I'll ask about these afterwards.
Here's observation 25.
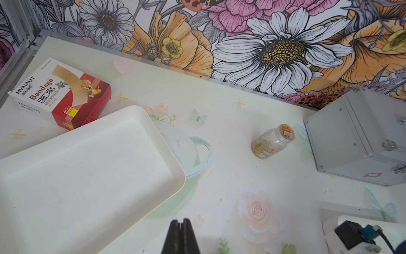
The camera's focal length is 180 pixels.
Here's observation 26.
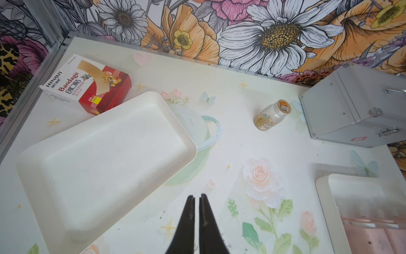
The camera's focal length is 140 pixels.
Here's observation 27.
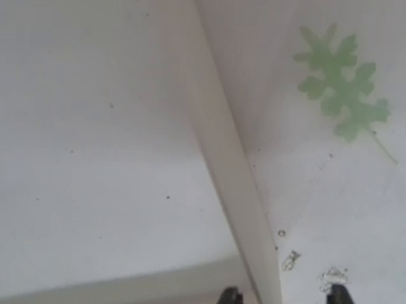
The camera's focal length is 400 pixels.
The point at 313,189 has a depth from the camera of 13cm.
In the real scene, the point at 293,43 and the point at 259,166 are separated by 4cm, point to point.
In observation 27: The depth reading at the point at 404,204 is 12cm.
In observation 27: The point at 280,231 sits 14cm from the camera.
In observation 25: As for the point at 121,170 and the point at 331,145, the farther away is the point at 331,145.
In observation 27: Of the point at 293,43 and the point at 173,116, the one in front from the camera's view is the point at 293,43.
